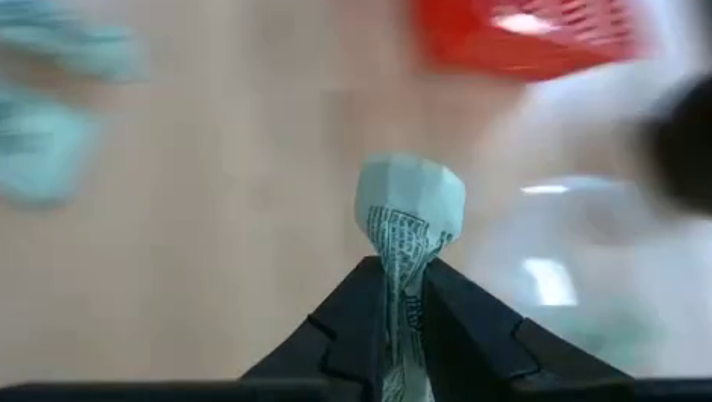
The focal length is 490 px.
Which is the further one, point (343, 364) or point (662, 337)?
point (662, 337)

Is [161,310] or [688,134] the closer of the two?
[161,310]

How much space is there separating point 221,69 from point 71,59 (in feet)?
0.170

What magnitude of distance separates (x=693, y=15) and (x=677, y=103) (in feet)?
0.569

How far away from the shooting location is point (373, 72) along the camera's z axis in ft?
0.750

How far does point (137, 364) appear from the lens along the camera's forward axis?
0.496 feet

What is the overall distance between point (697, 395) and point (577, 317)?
23.7 cm

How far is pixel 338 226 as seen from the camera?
0.649 feet

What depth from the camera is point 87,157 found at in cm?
16.0

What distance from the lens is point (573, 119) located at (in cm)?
29.5

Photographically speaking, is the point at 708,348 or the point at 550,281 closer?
the point at 550,281

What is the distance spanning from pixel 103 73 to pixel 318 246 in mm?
96

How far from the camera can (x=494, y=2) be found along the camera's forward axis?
0.197m

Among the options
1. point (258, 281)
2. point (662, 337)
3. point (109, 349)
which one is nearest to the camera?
point (109, 349)

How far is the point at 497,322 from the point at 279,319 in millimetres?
116

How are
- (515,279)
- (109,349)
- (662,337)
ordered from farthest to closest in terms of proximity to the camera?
(662,337) > (515,279) > (109,349)

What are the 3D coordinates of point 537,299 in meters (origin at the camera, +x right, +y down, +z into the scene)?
(0.088, 0.048, 0.239)

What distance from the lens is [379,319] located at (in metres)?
0.080

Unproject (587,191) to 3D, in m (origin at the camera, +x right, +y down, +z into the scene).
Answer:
(0.133, -0.005, 0.282)

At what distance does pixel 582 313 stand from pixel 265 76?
0.195 m

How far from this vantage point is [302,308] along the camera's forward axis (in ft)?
0.595

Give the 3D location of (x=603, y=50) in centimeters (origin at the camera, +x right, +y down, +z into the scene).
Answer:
(11.8, -7.1, 23.2)

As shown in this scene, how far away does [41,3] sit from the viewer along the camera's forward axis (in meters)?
0.158
